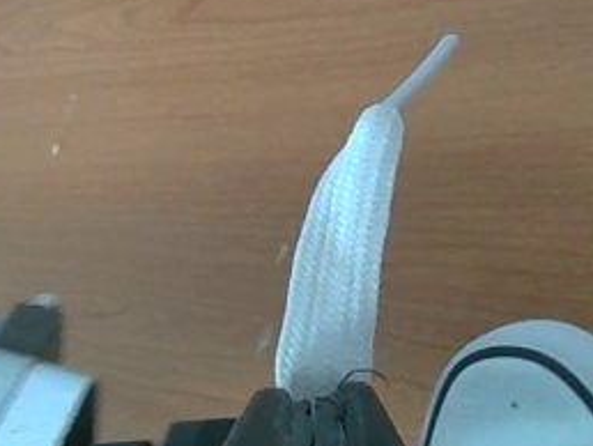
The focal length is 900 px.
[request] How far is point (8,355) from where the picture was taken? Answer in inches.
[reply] About 5.7 in
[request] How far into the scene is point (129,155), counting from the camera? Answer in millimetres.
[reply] About 499 mm
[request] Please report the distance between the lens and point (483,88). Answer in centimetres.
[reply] About 36.2 cm
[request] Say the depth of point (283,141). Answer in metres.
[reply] About 0.427 m
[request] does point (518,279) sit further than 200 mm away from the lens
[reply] Yep
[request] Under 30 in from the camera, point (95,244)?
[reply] Yep
